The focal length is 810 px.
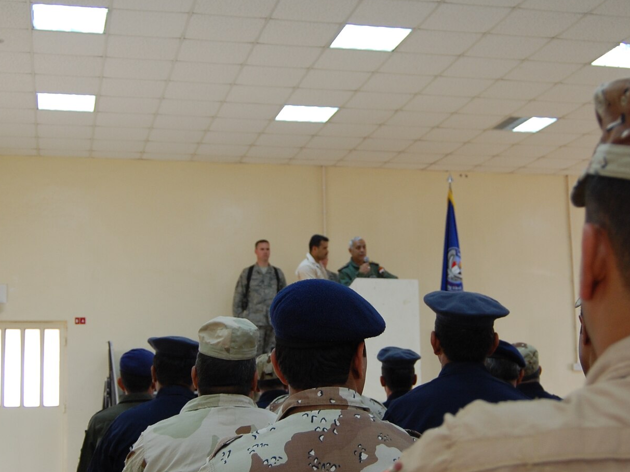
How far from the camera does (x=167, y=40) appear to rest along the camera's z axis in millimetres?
5736

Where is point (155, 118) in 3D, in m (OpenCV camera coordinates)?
(-1.45, -1.07, 7.41)

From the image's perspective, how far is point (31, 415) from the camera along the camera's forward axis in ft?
27.1

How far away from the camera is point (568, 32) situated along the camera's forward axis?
5773mm

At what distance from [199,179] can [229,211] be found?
1.58 ft

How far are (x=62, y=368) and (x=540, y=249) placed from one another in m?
5.71

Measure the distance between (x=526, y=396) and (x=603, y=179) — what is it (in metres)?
3.17

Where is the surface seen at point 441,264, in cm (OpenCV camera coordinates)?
(149, 34, 954)

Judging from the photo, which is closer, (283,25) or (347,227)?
(283,25)

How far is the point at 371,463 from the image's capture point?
1.52m

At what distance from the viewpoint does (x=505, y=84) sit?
678 cm

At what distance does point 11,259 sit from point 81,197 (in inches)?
37.9

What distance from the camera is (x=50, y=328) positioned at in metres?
8.51

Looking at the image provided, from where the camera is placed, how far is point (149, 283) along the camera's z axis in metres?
8.68

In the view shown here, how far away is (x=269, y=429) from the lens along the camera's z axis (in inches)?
62.0

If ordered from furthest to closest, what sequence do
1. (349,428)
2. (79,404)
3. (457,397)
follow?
1. (79,404)
2. (457,397)
3. (349,428)

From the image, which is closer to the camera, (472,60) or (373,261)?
(472,60)

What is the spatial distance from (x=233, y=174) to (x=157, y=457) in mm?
6650

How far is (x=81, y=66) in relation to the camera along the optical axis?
6.14 meters

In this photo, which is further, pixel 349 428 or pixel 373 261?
pixel 373 261

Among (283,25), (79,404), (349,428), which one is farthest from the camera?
(79,404)

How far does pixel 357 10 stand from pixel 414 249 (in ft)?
14.8

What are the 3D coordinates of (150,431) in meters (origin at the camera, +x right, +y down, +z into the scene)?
(-0.54, 0.65, 2.64)
